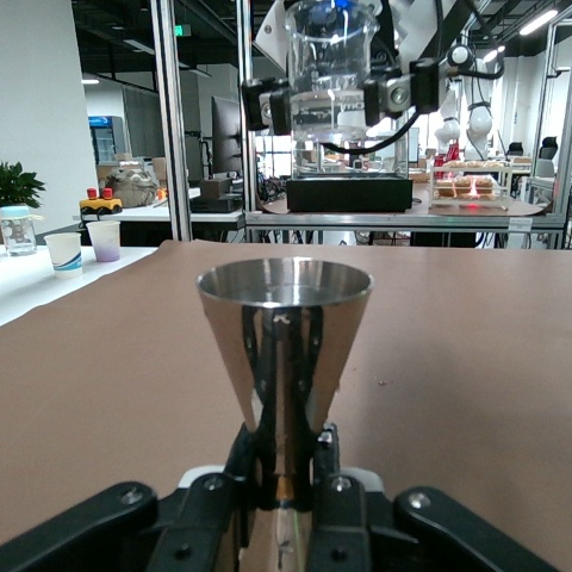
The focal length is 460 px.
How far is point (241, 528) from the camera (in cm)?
12.6
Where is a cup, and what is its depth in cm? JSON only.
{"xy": [63, 244], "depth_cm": 92.9}
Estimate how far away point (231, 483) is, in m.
0.120
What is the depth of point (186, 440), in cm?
39.6
